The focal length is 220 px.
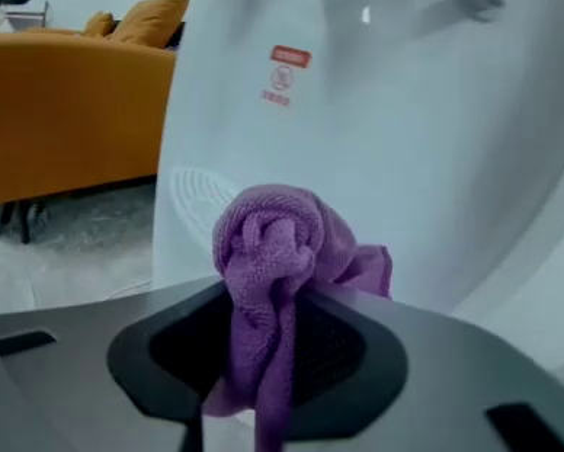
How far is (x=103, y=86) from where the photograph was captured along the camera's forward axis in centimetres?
35.4

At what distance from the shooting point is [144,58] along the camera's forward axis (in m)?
0.383

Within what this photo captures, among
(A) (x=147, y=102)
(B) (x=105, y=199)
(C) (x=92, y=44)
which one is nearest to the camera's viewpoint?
(C) (x=92, y=44)

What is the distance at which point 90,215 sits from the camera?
1.945 ft

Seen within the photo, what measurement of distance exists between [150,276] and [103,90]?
0.497 m

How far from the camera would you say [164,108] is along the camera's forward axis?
521mm

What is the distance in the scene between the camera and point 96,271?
50.2 centimetres

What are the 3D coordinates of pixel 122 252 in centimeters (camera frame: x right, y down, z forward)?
(-46.2, 9.8, 57.0)

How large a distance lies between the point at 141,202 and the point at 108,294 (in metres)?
0.358

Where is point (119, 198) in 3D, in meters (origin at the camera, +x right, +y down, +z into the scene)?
(-0.590, -0.074, 0.686)

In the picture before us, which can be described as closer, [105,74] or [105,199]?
[105,74]

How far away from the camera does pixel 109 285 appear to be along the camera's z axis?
0.496 metres

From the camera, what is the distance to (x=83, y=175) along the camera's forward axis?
1.496 feet

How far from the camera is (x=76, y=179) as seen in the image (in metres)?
0.447

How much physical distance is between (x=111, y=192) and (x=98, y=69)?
0.487 metres

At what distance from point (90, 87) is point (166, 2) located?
359mm

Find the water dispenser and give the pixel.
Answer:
(441, 106)
